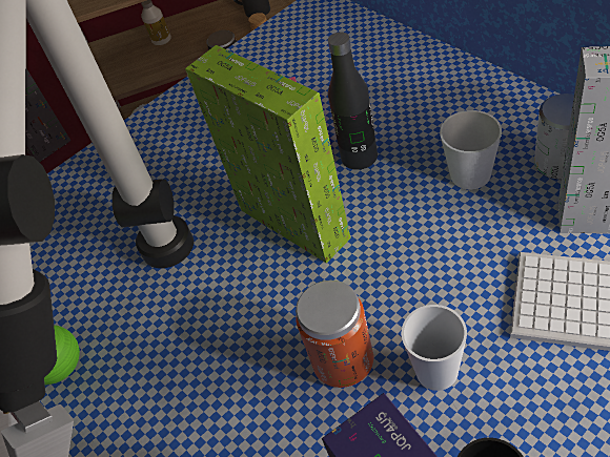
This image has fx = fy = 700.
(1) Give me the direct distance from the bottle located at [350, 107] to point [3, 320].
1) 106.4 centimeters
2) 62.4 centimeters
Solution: 2)
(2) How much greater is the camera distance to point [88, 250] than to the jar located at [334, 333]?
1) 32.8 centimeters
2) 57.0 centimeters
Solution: 1)
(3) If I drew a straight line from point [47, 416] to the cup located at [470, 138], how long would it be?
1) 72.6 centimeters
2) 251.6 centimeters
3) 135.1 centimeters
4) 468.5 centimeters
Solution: 1)
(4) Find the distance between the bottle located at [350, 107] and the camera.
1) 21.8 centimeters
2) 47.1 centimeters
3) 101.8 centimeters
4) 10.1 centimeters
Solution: 3)
